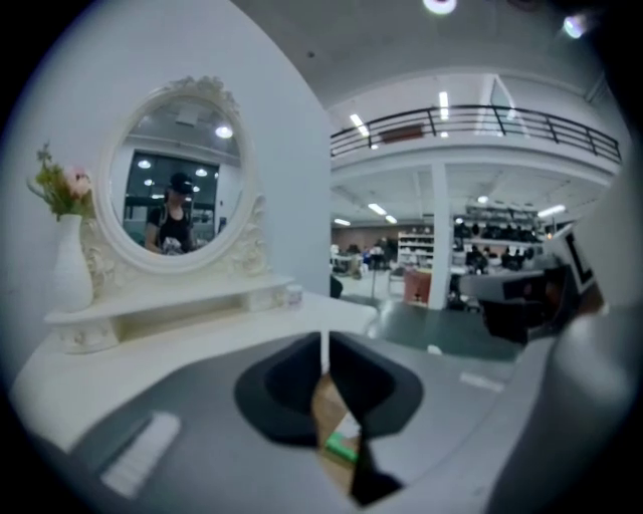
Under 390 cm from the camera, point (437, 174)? yes
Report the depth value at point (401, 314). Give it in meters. Somewhere near 1.996 m.
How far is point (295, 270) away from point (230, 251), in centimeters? The distance is about 36.2 cm.
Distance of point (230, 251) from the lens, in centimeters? Point (230, 251) sits about 47.5 cm away.
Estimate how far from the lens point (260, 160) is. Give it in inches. I'd estimate 21.5 in.
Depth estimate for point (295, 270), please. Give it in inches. That's 30.6 in.
